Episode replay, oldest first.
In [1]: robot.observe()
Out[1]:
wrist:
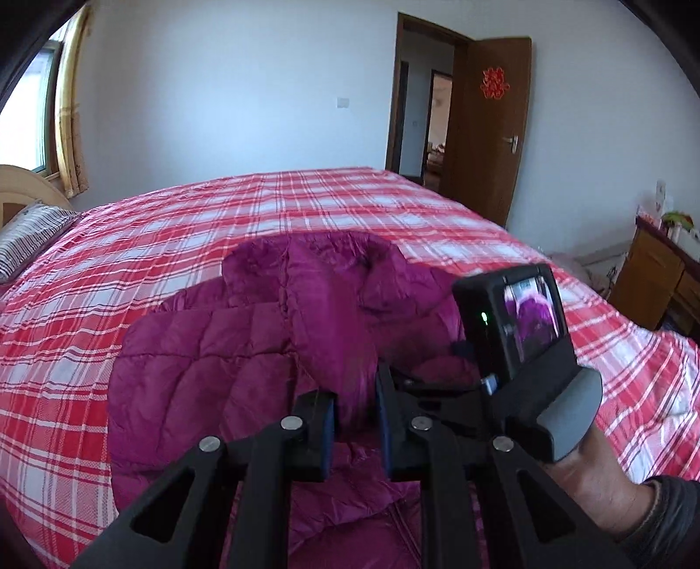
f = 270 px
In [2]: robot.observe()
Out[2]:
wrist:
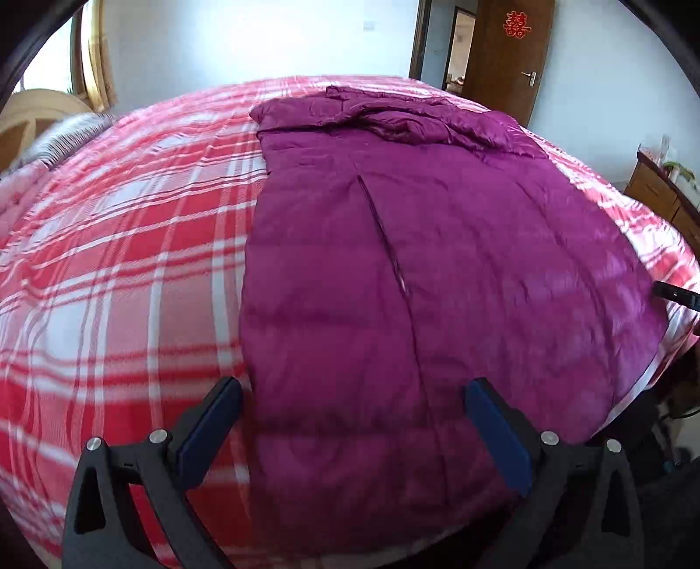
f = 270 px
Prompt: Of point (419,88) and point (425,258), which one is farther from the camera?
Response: Point (419,88)

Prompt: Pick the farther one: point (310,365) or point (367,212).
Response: Point (367,212)

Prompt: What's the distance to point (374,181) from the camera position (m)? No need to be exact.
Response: About 0.17m

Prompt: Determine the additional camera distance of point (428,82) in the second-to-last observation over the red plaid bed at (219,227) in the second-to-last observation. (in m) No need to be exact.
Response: About 2.54m

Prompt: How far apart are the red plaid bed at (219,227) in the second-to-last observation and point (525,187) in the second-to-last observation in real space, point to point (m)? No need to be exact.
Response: About 2.28m

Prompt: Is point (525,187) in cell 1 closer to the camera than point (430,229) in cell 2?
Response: Nope

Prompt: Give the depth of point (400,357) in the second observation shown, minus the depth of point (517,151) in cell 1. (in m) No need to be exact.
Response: -1.53m

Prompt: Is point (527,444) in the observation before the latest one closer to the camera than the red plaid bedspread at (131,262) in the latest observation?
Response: Yep

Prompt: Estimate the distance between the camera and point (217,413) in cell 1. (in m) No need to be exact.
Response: About 0.18m

